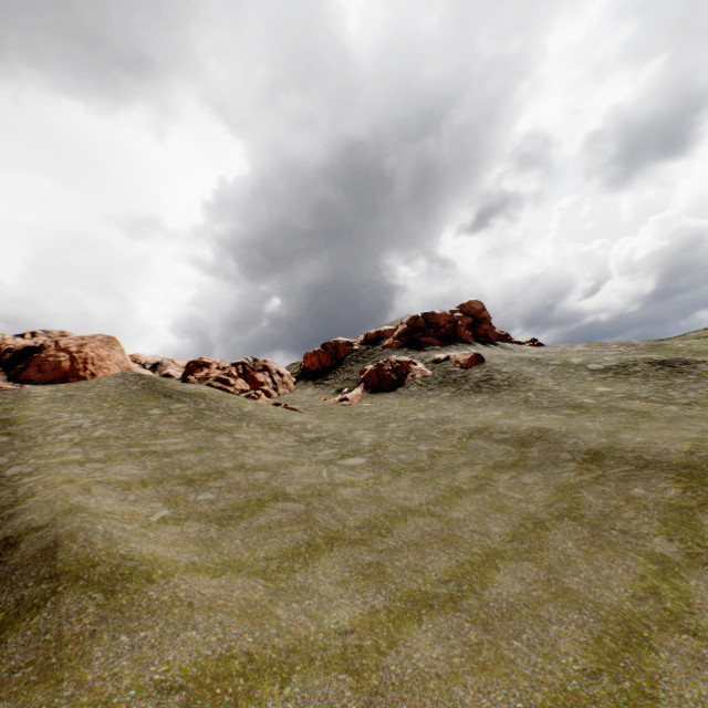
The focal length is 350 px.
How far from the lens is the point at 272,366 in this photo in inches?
1671

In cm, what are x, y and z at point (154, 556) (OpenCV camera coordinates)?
(-460, 467, 815)

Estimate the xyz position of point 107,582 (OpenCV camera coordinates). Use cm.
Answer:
(-486, 451, 700)

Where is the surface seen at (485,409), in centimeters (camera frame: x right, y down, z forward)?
(930, 396, 2511)

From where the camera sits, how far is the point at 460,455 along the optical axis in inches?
708

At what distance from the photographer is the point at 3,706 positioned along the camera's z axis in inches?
198

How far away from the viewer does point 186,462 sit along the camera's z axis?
15508 mm

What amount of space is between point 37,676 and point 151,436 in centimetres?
1446

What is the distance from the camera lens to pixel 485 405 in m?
26.2

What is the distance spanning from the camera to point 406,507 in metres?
12.8

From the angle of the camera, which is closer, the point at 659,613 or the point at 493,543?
the point at 659,613

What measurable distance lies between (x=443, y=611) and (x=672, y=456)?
12.6 m

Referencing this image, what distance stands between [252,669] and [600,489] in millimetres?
13113

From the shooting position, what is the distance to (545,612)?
25.6 ft

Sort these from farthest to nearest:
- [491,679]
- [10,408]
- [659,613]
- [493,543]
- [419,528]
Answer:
[10,408], [419,528], [493,543], [659,613], [491,679]

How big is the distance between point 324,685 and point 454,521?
23.4 feet

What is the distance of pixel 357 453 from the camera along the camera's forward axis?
19.0 m

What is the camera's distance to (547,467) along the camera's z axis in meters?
15.5

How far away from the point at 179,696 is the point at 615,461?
16.5 metres

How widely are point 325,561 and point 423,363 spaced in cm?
2926

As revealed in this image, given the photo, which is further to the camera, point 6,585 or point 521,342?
point 521,342

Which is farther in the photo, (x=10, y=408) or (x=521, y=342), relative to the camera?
(x=521, y=342)

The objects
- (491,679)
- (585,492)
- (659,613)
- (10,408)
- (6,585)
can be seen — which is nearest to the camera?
(491,679)
